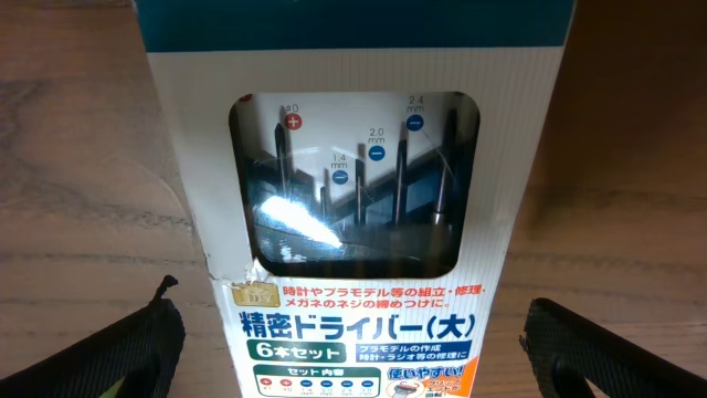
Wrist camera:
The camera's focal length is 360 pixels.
[request] Lining up with the screwdriver pack — what's the left/right and up/down move for the gripper? Report lengths in cm. Reply in plain English.
[reply] Needs 0.1 centimetres right and 5.5 centimetres up to point at the screwdriver pack.
[request] remaining end effector advance to the screwdriver pack? Report lengths in cm. Tell me briefly.
[reply] About 1.1 centimetres.
